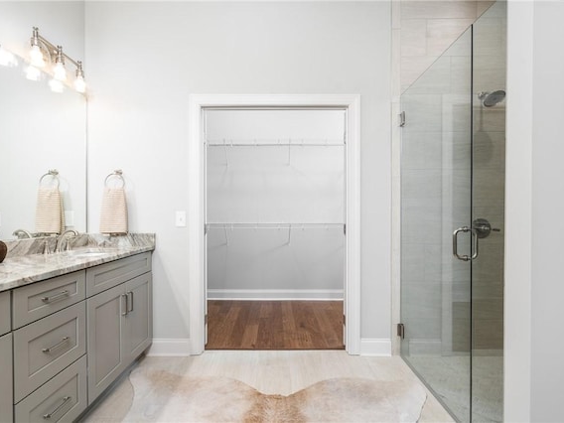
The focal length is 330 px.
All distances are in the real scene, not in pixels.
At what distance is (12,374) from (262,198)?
311 centimetres

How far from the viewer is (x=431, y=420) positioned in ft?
5.75

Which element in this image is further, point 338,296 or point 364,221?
point 338,296

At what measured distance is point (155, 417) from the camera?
172 cm

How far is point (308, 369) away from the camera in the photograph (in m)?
2.29

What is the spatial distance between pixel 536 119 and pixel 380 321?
2.03 meters

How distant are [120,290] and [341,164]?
9.56 ft

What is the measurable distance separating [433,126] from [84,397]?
2.46 meters

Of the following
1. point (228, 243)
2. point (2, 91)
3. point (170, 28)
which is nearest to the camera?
point (2, 91)

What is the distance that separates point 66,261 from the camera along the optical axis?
1698 millimetres

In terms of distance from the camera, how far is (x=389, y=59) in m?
2.55

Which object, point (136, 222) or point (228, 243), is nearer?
point (136, 222)

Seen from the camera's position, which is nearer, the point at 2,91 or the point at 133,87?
the point at 2,91

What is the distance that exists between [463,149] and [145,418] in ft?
7.22

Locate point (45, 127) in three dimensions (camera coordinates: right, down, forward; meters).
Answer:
(-1.56, -0.55, 2.12)

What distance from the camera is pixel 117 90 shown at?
2.52 metres

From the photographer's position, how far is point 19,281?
1.21 metres

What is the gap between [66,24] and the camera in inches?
91.8

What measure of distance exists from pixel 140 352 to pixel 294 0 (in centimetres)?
286

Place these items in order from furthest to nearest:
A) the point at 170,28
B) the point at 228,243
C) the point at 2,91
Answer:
1. the point at 228,243
2. the point at 170,28
3. the point at 2,91

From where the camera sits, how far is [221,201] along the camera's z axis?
4.10 m

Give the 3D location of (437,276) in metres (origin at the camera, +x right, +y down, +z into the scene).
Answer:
(0.95, 0.40, 2.03)

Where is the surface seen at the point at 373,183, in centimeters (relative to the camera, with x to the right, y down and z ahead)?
(71, -22, 257)
